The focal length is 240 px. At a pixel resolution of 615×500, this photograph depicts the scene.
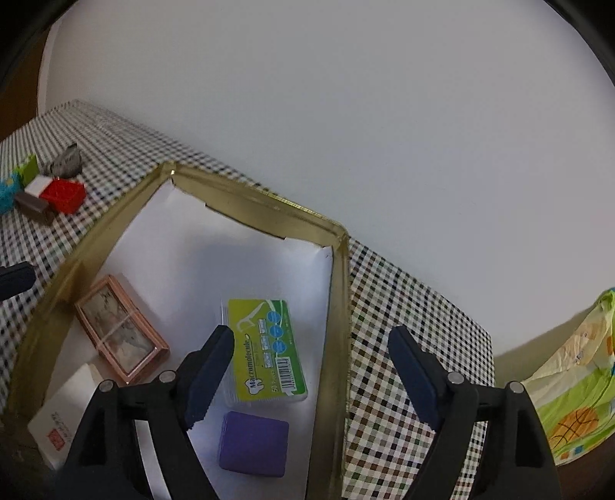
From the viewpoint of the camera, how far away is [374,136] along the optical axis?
23.3 cm

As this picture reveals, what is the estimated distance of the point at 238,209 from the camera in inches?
9.51

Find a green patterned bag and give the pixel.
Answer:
(577, 377)

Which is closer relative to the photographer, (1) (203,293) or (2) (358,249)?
(1) (203,293)

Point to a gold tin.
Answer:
(338, 308)

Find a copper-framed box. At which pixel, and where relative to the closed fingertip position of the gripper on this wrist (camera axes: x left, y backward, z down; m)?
(121,335), offset (0.130, 0.010, 0.011)

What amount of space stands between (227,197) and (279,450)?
233 mm

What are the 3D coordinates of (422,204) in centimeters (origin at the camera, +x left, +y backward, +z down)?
(-13.7, -26.2, -7.5)

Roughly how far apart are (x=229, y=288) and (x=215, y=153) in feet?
0.80

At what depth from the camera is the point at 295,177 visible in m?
0.31

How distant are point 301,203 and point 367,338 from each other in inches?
7.97

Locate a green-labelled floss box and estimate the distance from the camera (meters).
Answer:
(267,352), 0.152 meters

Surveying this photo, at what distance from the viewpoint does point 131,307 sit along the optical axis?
135 mm

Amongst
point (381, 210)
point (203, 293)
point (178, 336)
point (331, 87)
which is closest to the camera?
point (178, 336)

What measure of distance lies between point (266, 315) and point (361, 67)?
0.859 feet

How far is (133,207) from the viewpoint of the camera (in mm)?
176

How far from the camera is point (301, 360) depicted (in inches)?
7.04

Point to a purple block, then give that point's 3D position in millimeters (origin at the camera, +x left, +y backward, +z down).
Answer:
(254, 442), at (35, -113, 109)

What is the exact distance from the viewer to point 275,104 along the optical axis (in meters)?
0.24

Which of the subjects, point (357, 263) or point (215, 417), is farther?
point (357, 263)

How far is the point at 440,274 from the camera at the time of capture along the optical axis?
31.3cm

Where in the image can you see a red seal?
[56,440]

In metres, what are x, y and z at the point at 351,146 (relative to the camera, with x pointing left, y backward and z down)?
(-0.048, -0.251, -0.139)
